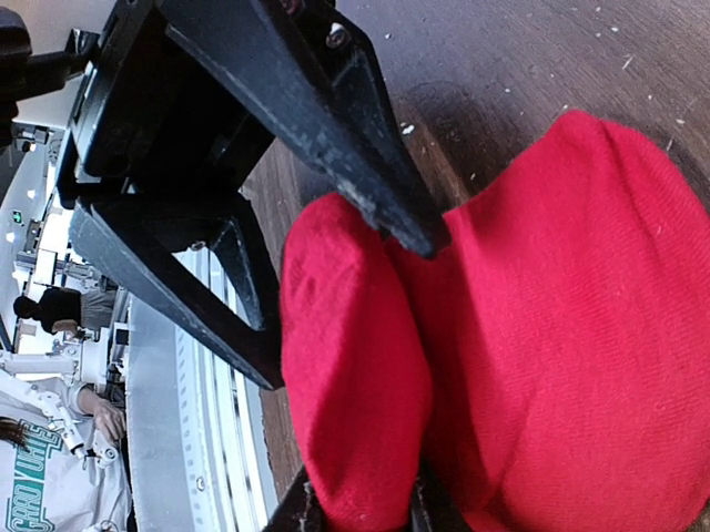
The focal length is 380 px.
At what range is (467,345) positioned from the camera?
80mm

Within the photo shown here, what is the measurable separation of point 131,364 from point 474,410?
1.967 ft

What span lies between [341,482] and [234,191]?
10.7 centimetres

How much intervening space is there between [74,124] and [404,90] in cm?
11.2

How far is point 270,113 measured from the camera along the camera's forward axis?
6.3 centimetres

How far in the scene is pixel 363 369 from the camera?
0.070m

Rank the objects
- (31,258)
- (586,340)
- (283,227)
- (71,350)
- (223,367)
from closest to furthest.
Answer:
(586,340) → (283,227) → (223,367) → (71,350) → (31,258)

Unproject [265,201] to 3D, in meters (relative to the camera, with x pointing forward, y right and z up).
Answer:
(0.198, -0.051, 0.034)

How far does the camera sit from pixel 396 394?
0.231 ft

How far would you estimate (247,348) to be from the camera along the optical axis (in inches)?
3.53

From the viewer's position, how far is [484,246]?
3.20 inches

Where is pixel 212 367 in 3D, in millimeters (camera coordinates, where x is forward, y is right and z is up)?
(218, -92, -65)

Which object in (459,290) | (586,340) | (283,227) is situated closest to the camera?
(586,340)

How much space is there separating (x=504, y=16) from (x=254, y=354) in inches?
4.84

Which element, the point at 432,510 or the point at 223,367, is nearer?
the point at 432,510

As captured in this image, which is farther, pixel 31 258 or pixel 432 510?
pixel 31 258

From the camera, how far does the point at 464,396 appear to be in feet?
0.256

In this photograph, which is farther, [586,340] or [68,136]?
[68,136]

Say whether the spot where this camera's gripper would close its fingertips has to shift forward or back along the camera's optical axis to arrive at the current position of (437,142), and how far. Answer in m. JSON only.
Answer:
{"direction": "forward", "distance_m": 0.018}

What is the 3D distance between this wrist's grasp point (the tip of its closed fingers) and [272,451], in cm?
7.9

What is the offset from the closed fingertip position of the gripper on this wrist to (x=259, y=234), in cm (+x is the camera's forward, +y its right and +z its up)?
(3.4, -3.6, 6.5)

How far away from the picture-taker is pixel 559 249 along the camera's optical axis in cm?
6.7

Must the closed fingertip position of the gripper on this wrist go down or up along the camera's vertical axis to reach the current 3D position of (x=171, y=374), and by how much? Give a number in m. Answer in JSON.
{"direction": "down", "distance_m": 0.042}

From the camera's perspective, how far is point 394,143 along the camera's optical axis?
0.289 feet

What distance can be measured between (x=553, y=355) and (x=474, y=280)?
0.025 meters

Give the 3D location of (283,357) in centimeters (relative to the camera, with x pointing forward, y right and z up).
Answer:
(7.8, -1.6, -2.0)

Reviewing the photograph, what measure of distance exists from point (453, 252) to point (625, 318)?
0.043 metres
